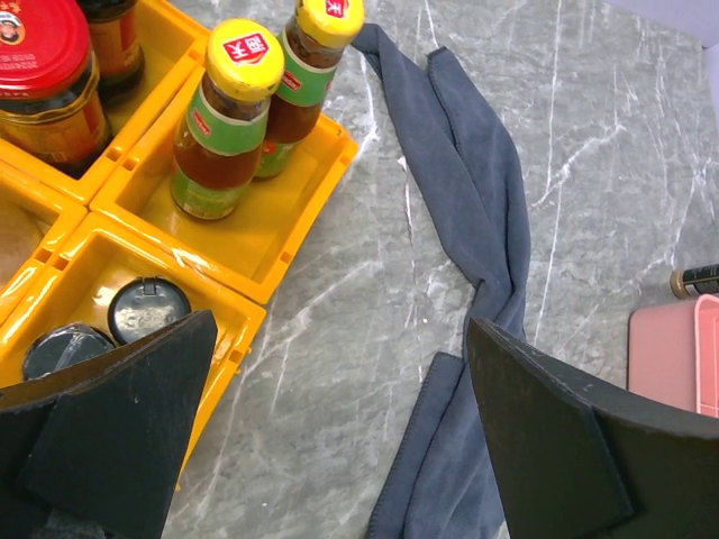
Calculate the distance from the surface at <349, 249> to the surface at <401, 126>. 5.4 inches
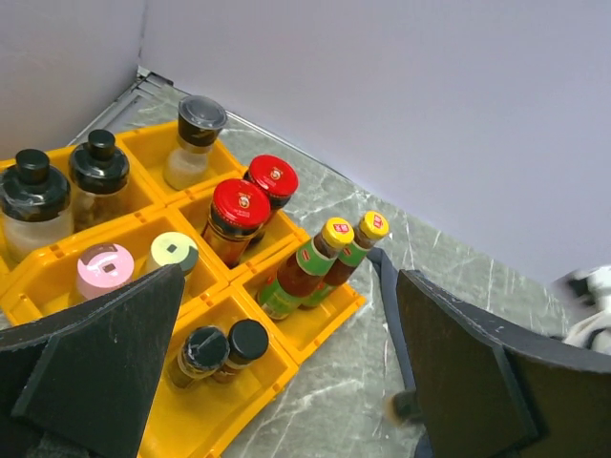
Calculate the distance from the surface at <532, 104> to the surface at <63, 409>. 27.9 inches
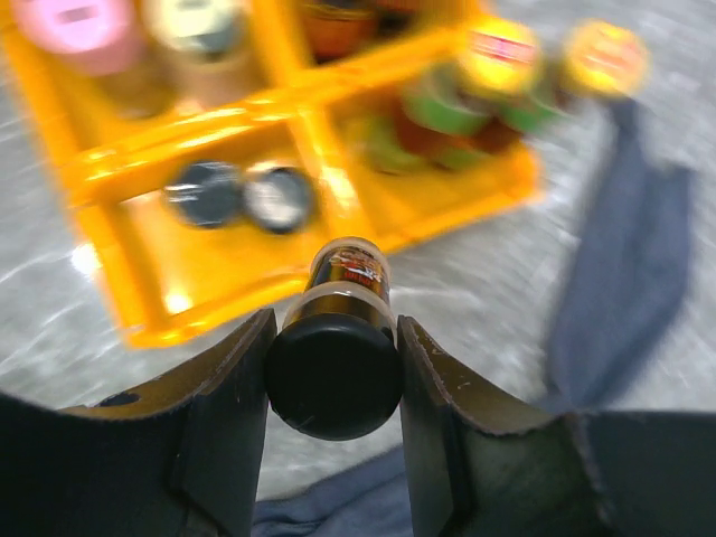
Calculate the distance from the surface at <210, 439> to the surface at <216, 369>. 0.7 inches
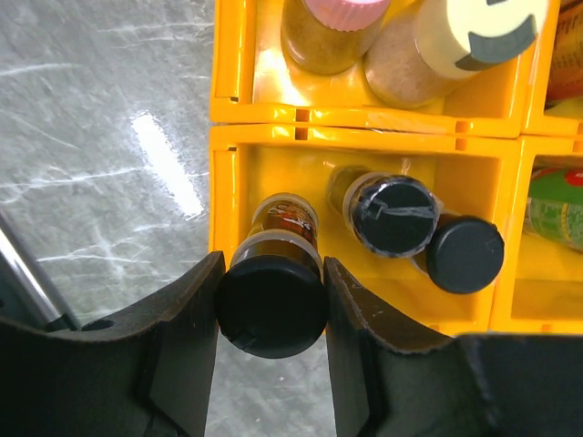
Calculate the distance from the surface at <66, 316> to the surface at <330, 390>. 8.8 inches
